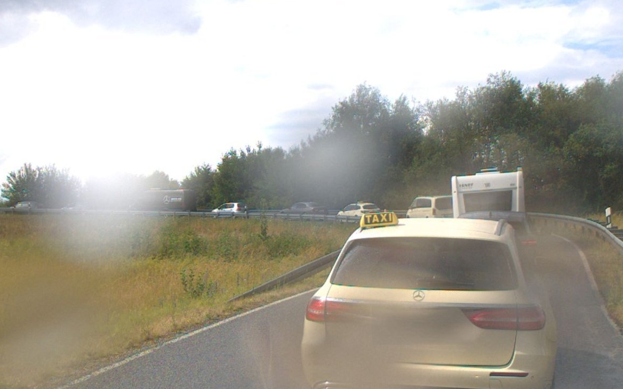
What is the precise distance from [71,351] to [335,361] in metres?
5.21

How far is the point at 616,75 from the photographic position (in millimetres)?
77721

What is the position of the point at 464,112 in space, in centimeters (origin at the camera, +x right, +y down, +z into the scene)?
(1274, -647, 7246)

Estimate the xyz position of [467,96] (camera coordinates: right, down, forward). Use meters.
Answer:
(13.50, -8.11, 75.62)

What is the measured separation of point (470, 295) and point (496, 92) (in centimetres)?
6781

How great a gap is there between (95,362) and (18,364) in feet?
2.72

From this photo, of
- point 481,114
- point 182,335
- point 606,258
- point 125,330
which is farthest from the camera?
point 481,114

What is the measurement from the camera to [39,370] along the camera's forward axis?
27.1 feet

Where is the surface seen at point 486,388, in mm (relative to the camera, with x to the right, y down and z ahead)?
(1112, 1178, 5498)

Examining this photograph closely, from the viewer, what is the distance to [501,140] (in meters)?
67.4

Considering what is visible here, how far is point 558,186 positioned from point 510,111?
341 inches

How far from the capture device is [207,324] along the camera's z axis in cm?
1204

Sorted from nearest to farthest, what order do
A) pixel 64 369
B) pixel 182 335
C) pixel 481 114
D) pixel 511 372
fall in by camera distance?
pixel 511 372 → pixel 64 369 → pixel 182 335 → pixel 481 114

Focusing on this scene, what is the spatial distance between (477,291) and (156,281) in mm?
16966

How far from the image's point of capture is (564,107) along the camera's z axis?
70.6 m

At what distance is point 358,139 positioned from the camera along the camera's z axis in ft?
251

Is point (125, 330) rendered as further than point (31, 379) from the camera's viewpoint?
Yes

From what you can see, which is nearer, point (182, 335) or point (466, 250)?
point (466, 250)

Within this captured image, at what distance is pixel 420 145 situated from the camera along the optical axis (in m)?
76.2

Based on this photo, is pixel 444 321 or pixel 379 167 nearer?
pixel 444 321

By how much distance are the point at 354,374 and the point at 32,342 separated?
6.52m

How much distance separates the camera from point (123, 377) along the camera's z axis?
8.10 m

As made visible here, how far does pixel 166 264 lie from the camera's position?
2450 centimetres
